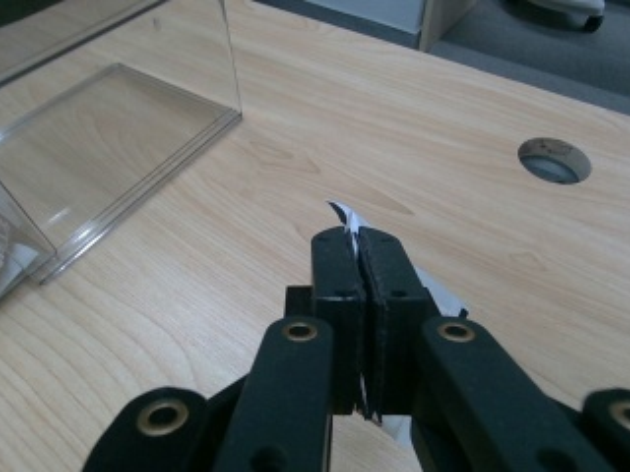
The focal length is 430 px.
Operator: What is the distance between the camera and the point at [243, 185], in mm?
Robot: roughly 296 mm
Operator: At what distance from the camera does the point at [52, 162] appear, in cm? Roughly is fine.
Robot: roughly 22 cm
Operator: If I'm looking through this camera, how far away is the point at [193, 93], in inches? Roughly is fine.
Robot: roughly 11 in
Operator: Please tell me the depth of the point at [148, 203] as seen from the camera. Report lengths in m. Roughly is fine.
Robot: roughly 0.29 m
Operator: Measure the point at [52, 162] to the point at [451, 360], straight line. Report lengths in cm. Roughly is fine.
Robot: roughly 23 cm
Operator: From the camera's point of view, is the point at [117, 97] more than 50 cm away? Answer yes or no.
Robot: no
